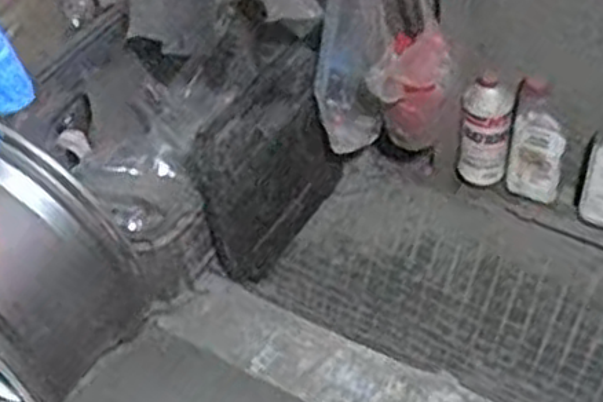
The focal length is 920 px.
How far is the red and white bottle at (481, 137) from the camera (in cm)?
159.1
